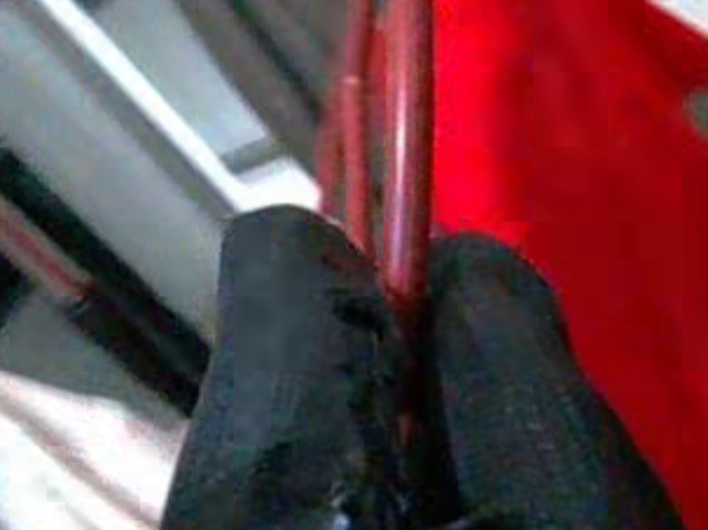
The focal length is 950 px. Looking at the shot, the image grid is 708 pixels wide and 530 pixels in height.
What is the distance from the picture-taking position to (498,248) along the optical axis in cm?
9.0

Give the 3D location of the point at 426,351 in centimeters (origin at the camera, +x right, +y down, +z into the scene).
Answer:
(0.6, 0.7, 7.9)

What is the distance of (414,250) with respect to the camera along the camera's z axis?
86 millimetres

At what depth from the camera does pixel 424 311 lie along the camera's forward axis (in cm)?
8.3

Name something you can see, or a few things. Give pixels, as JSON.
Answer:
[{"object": "red hanger", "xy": [410, 47]}]

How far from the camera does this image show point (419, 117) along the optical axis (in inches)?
3.63

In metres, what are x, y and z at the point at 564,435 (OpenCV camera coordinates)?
(0.014, 0.012, 0.068)

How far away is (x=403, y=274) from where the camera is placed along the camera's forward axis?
8.5 cm

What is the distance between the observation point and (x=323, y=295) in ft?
0.25

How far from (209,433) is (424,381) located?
1.9 centimetres

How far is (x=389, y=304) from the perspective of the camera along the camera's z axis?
7.9 cm

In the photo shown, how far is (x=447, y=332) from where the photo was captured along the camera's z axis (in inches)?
3.10
